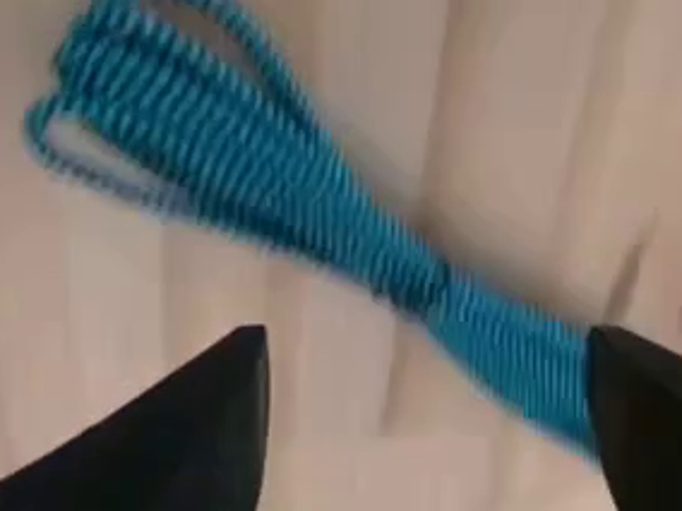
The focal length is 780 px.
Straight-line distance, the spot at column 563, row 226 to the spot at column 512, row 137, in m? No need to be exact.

0.03 m

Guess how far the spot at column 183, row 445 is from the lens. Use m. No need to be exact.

0.07 m

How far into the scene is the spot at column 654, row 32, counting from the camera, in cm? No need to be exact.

15 cm

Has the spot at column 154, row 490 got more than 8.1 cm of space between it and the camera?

no

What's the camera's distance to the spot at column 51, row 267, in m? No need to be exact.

0.16 m

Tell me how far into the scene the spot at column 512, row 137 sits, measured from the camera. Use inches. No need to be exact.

6 in

